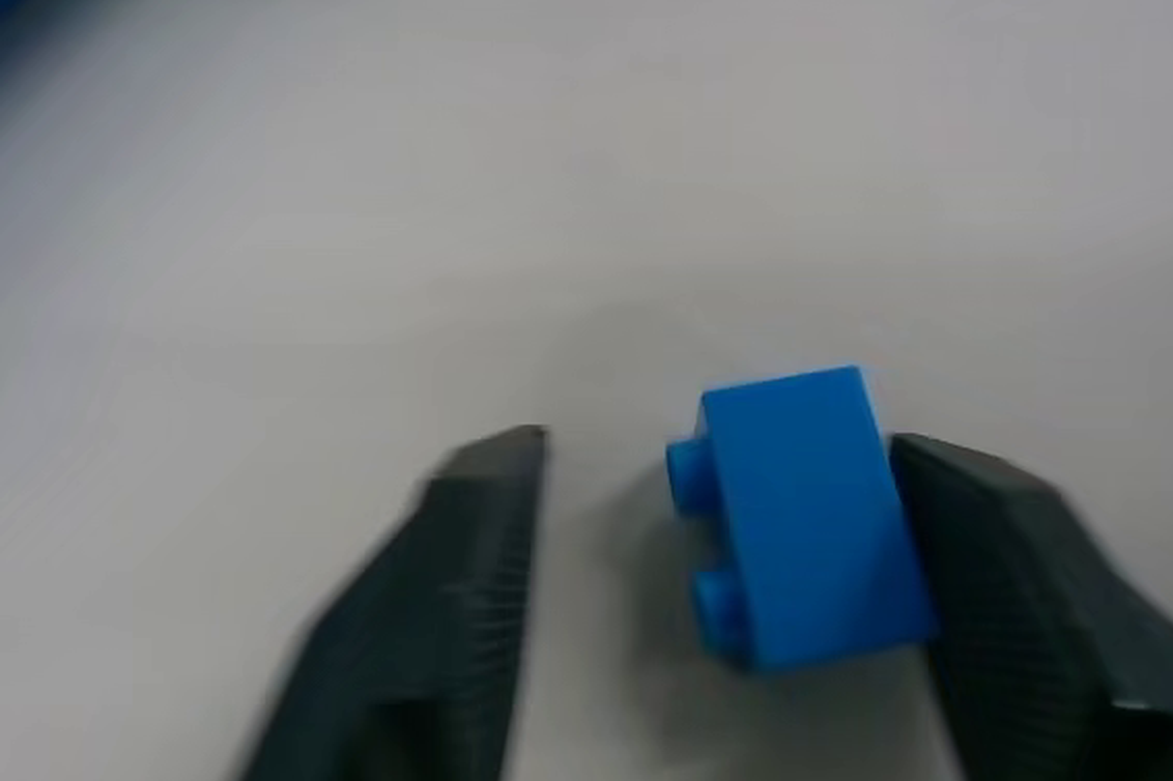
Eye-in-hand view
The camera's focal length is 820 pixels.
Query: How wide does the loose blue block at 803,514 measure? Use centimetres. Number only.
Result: 2.0
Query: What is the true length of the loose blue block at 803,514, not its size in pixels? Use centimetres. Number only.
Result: 3.1
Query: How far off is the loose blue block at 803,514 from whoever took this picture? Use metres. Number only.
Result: 0.088
